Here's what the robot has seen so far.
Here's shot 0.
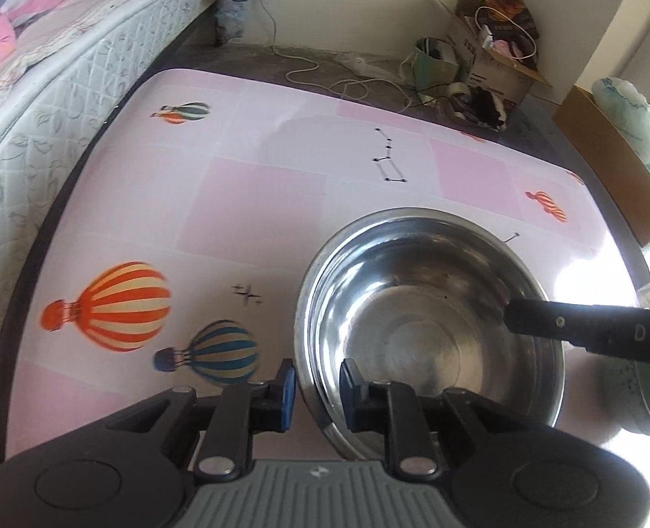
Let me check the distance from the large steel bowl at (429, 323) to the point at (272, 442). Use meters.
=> Roughly 0.109 meters.
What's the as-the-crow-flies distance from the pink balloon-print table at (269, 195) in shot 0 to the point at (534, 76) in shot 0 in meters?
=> Just about 1.269 meters.
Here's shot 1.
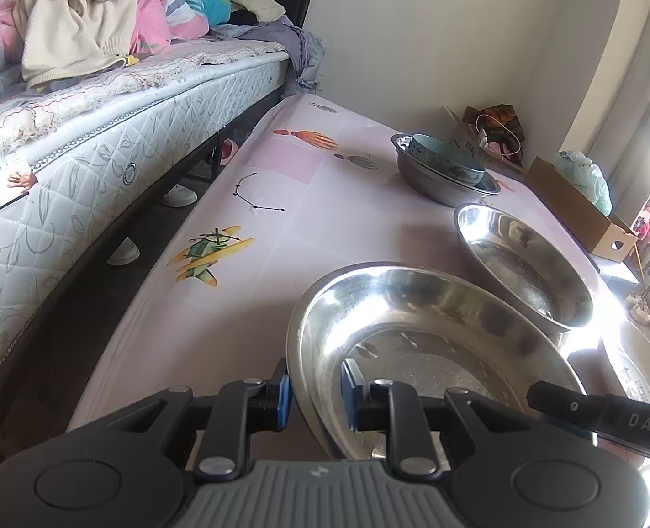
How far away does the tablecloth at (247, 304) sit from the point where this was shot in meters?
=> The camera is 0.210 meters from the tablecloth at (247, 304).
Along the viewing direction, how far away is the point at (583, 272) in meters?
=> It's about 0.435 meters away.
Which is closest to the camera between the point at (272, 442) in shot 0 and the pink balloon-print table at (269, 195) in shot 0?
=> It looks like the point at (272, 442) in shot 0 is nearer.
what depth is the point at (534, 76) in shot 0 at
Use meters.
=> Around 0.960 meters.
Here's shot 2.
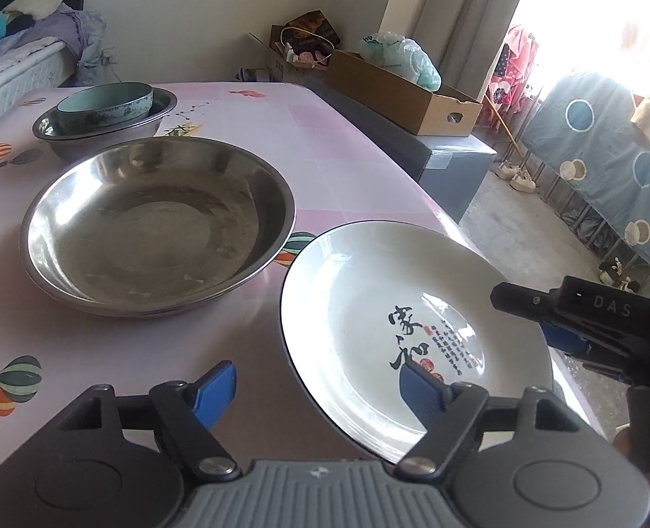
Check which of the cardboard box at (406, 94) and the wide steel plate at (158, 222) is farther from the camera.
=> The more distant is the cardboard box.
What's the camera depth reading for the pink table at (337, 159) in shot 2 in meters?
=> That's 0.385 meters.
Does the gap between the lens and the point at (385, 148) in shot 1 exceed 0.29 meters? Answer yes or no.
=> Yes
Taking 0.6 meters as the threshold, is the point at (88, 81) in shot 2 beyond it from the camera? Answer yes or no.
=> Yes
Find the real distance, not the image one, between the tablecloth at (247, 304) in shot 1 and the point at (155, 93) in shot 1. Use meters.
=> Roughly 0.521 meters.
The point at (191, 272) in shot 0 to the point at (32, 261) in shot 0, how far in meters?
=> Close to 0.436 meters.
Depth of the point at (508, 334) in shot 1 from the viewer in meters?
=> About 0.207 meters.
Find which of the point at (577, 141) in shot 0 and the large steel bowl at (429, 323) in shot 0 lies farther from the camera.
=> The point at (577, 141) in shot 0 is further.
